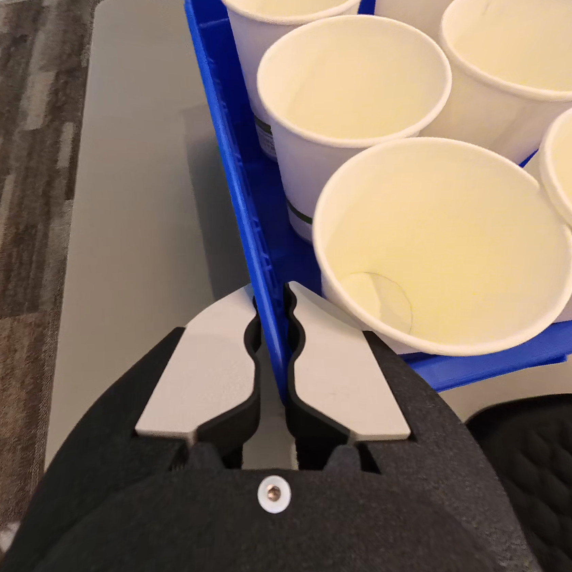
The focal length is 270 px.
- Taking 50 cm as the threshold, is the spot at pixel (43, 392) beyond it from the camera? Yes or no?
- yes
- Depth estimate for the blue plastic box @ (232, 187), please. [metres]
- About 0.127 m from the camera.
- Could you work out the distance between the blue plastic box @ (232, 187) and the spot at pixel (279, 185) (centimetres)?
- Just about 13.0 cm.
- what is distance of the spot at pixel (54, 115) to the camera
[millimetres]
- Close to 1406 mm.
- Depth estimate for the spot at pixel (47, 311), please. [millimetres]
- I'd estimate 981 mm.
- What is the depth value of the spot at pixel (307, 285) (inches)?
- Roughly 8.3 in from the viewpoint.
